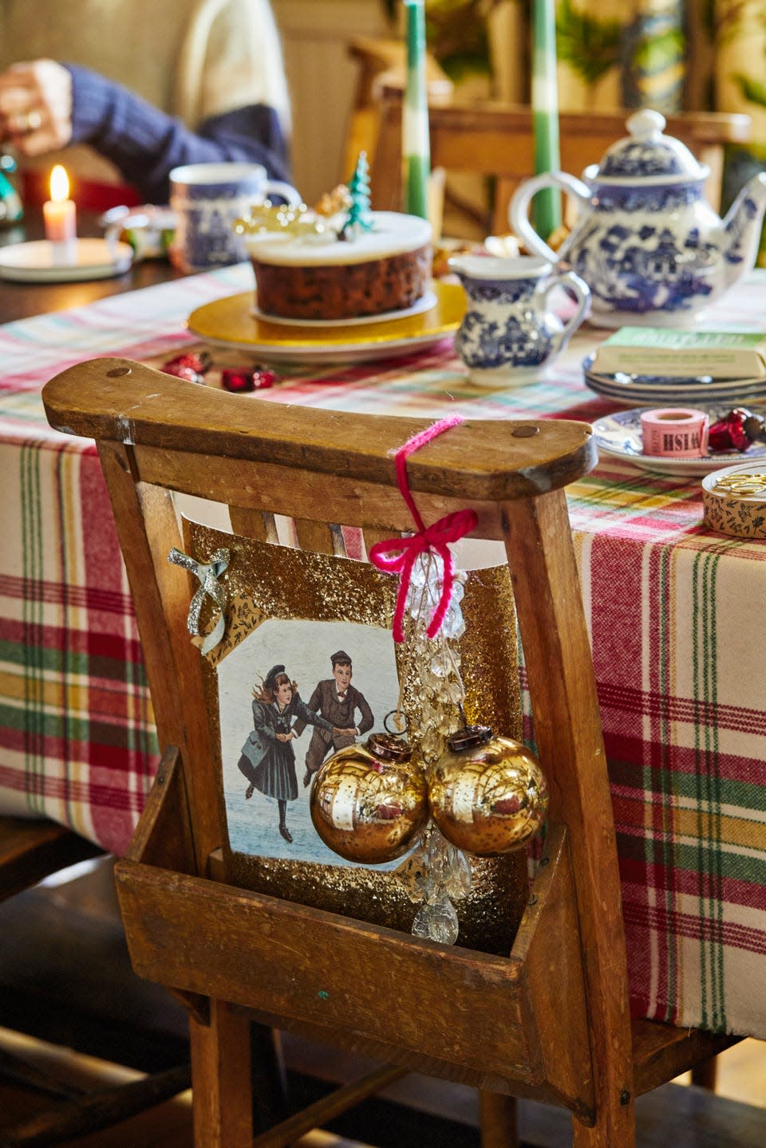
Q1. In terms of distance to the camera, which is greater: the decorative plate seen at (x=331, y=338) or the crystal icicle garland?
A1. The decorative plate.

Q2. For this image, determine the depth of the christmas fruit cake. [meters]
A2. 2.39 metres.

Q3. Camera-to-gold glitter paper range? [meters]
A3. 1.71 metres.

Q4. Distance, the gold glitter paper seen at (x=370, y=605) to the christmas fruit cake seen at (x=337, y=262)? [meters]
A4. 0.76 metres.

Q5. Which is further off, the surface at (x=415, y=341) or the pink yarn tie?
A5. The surface at (x=415, y=341).

